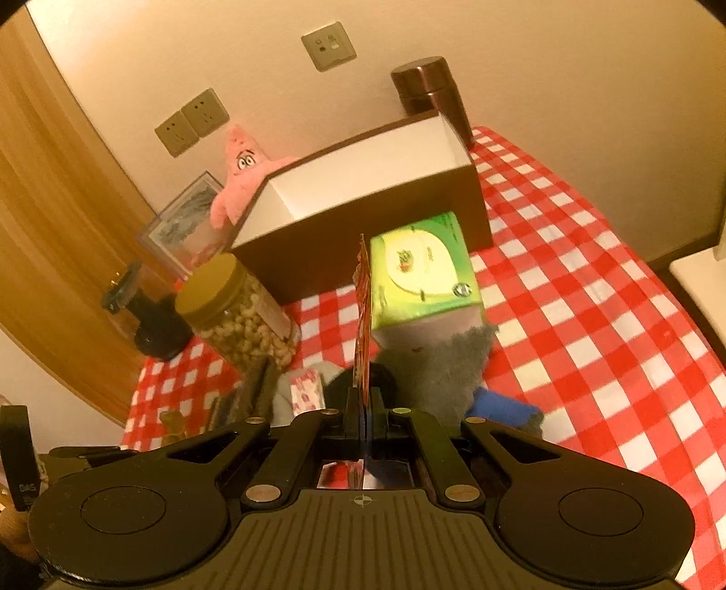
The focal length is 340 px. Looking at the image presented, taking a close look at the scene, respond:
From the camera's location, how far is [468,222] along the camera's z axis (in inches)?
14.64

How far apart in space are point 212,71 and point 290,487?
772 millimetres

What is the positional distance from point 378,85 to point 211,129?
0.372m

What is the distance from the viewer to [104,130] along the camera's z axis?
55.0 centimetres

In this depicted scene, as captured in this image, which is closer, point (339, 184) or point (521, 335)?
point (521, 335)

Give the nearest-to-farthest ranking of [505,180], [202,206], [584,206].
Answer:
[584,206] → [505,180] → [202,206]

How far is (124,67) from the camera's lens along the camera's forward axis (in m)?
0.462

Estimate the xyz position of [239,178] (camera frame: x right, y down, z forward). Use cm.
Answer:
(-24.4, -26.8, 60.7)

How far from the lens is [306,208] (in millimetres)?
639

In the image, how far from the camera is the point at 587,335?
27.1cm

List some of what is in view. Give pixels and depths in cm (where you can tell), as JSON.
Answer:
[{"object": "flat red packet", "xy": [362, 318]}, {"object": "brown open box", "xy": [363, 227]}, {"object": "brown canister", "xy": [431, 95], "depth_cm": 50.8}, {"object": "clear container", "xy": [186, 227]}, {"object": "grey fluffy cloth", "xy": [440, 368]}, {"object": "green tissue pack", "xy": [422, 272], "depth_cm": 29.5}]

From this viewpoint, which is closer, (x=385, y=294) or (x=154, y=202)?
(x=385, y=294)

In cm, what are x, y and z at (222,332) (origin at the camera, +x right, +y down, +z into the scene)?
(-15.3, 2.2, 34.9)

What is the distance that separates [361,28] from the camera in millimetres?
499

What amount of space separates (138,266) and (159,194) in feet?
1.137

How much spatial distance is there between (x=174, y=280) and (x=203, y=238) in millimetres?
148

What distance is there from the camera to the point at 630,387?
0.714ft

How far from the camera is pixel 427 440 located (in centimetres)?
8.5
